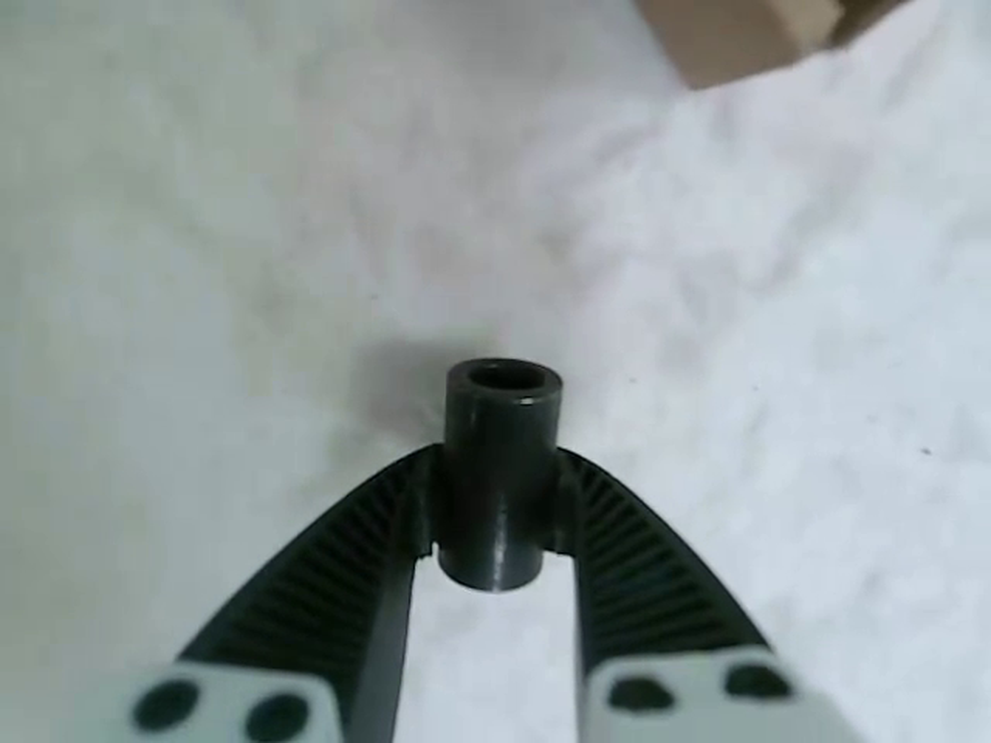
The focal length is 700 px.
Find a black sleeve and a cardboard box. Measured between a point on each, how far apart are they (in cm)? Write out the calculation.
Black sleeve: at (499, 420), depth ≈ 10.6 cm
Cardboard box: at (744, 31), depth ≈ 8.7 cm
Gap in the image plane ≈ 5.8 cm
Depth gap = 10.6 - 8.7 = 1.9 cm
Total distance = sqrt(gap in the image plane^2 + depth gap^2) = sqrt(5.8^2 + 1.9^2) = 6.1 cm
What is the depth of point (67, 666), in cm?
14.1
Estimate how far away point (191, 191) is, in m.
0.116
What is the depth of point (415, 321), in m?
0.124
